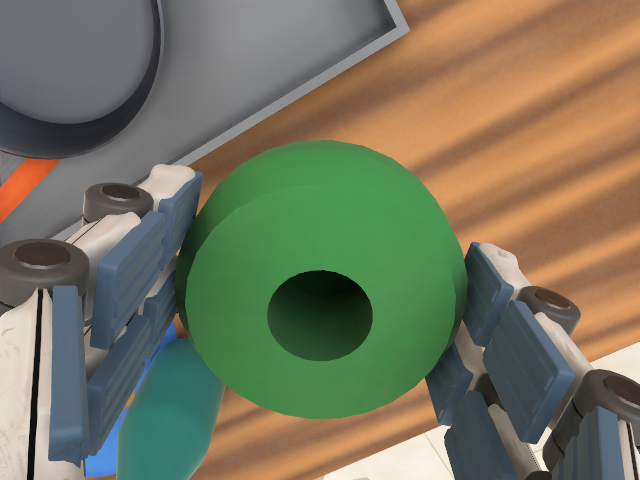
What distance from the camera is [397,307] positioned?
0.14m

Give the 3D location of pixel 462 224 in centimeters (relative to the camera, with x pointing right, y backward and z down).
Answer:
(9.3, -34.4, -1.0)

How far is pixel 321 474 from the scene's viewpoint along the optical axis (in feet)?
1.43

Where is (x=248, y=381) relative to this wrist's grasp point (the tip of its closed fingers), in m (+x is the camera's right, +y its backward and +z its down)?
(-0.020, 0.000, 0.023)

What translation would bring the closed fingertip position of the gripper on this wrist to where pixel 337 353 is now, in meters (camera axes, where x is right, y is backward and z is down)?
(0.005, 0.003, 0.014)

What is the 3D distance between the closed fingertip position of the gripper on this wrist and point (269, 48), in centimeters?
19.7

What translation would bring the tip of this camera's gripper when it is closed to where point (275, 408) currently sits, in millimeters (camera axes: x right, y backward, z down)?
(-13, -4, 32)

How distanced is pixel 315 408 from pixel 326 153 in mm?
73

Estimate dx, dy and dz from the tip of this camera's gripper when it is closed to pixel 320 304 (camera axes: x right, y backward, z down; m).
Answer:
(0.000, -0.024, 0.004)

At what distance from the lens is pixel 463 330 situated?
162 mm

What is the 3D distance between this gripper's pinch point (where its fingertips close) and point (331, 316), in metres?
0.02

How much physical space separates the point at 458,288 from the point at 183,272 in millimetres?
73

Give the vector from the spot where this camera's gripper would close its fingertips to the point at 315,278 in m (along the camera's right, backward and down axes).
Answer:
(-0.001, -0.026, -0.005)

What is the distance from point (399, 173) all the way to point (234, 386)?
0.248ft

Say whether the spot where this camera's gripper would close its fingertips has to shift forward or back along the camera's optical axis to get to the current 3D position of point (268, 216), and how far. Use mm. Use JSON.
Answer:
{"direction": "back", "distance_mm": 19}

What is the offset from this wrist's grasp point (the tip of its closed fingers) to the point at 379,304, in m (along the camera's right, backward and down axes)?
(0.016, 0.012, -0.001)

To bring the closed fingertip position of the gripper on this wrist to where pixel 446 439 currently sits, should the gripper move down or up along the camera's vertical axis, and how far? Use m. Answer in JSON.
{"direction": "down", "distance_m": 0.036}

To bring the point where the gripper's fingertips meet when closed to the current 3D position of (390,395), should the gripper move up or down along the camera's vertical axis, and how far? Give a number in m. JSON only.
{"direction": "down", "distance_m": 0.027}

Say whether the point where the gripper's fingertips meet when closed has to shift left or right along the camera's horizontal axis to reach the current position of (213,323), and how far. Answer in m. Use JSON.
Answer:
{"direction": "left", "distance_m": 0.028}

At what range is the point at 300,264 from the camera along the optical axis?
0.436 feet
